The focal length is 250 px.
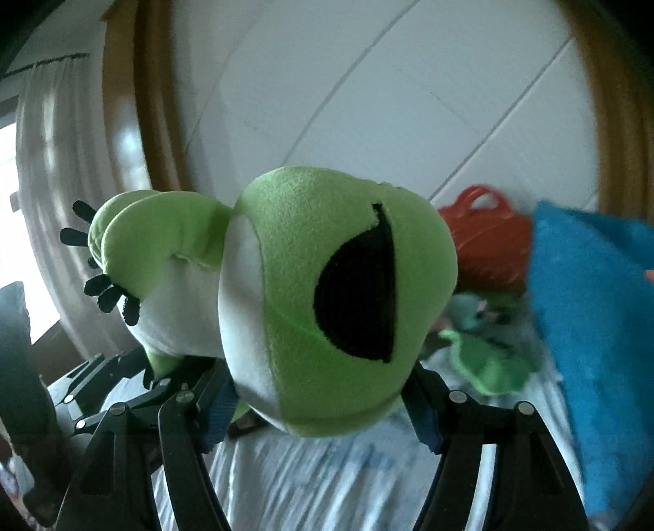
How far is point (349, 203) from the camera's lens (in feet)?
0.255

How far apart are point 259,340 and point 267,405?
2.7 centimetres

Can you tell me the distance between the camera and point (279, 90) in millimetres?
618

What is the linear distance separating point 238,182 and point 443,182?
676 mm

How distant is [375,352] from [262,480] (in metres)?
0.367

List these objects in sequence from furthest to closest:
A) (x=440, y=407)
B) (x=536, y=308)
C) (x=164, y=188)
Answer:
1. (x=164, y=188)
2. (x=536, y=308)
3. (x=440, y=407)

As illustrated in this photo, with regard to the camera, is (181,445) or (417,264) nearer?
(181,445)

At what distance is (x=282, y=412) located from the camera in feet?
0.260

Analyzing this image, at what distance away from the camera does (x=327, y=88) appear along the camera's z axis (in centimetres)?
58.6

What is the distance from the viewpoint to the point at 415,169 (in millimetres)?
646

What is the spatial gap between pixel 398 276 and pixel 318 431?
6.3cm

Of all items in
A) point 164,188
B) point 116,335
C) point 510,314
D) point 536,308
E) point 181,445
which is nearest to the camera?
point 181,445

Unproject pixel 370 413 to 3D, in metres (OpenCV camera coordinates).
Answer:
(0.018, 0.050, 0.084)

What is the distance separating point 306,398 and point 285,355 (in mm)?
17

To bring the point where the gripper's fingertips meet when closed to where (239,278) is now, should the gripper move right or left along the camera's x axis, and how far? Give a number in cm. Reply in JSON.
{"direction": "left", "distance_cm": 2.9}

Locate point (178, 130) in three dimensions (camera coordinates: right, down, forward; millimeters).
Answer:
(-556, -569, 726)

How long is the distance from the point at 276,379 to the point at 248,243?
1.79 inches

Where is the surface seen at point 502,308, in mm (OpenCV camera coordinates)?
(422, 69, 483)

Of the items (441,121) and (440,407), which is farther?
(441,121)

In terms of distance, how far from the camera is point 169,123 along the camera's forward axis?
0.670 meters

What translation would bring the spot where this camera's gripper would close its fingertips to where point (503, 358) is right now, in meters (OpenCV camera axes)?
(0.311, 0.100, 0.211)

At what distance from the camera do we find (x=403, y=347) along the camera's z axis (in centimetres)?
8.4

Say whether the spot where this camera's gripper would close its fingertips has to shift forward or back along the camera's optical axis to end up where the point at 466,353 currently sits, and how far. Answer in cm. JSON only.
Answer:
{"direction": "forward", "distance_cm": 22.6}

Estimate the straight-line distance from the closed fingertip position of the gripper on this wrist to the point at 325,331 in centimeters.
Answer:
5.6

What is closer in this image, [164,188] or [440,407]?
[440,407]

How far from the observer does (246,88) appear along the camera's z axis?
631 millimetres

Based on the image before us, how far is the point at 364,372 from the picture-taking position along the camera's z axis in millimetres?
81
